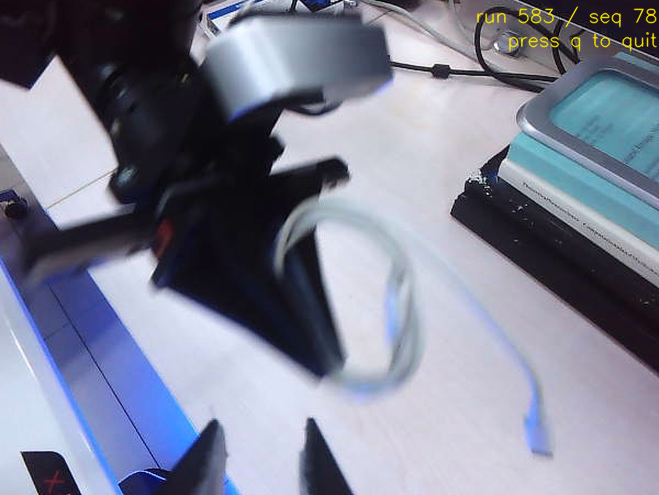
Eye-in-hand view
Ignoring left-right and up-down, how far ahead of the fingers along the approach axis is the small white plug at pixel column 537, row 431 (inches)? roughly 7.7 inches
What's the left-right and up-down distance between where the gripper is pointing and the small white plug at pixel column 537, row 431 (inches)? right: 7.1 inches, then down: 10.2 inches
